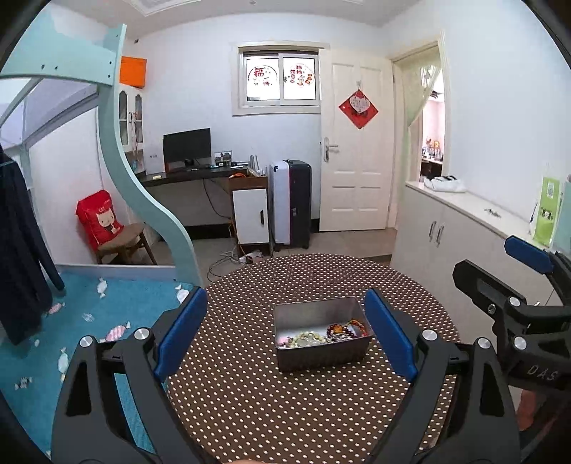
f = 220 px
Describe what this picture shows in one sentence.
A black gripper with blue parts reaches over a brown polka-dot table holding an open box of small items, in a room with a desk, a monitor, a white door and a bed with blue bedding.
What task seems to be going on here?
The gripper seems to be approaching an open box of small items on a table, perhaps to handle it or its contents.
am i right that pixel (x=163, y=112) is further from camera than pixel (x=186, y=386)
Yes.
camera distance: the point seen at (x=321, y=357) less than the suitcase seen at (x=293, y=202)?
Yes.
The point seen at (x=321, y=357) and the suitcase seen at (x=293, y=202): distance?
163.8cm.
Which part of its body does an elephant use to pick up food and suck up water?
An elephant uses its trunk.
Camera distance of the round brown polka-dot table seen at (x=250, y=393)?
25.1cm.
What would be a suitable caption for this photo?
A gripper over a polka-dot table in a home bedroom.
